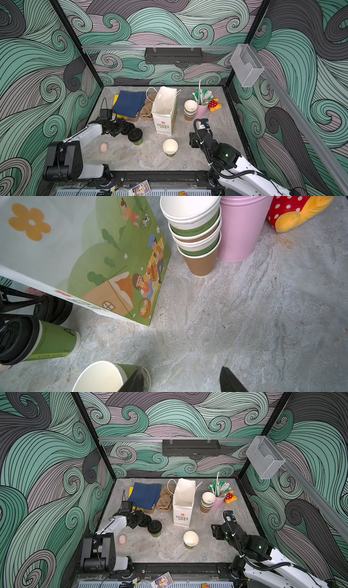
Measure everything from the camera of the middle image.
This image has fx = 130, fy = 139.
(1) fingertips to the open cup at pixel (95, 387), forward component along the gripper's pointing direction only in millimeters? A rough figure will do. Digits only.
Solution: 60
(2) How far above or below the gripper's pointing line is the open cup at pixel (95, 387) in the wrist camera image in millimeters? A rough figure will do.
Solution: down by 110
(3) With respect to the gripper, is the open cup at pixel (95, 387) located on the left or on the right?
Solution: left
